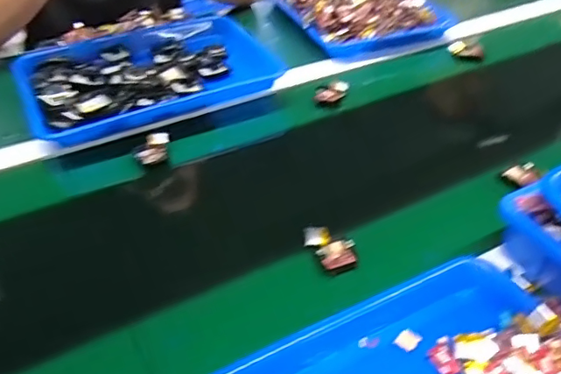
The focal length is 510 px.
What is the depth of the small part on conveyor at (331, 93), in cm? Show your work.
Endpoints: (313, 99), (349, 86)
Real size ≈ 5.6 cm
Size in the image = sqrt((349 - 313)^2 + (99 - 86)^2) = 38 px
Distance from the camera = focal length * real size / size in the image = 510 * 5.6 / 38 = 75.2 cm
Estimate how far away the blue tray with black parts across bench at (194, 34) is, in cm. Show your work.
Endpoints: (24, 115), (272, 52)
Real size ≈ 37.2 cm
Size in the image = sqrt((272 - 24)^2 + (115 - 52)^2) = 256 px
Distance from the camera = focal length * real size / size in the image = 510 * 37.2 / 256 = 74.1 cm
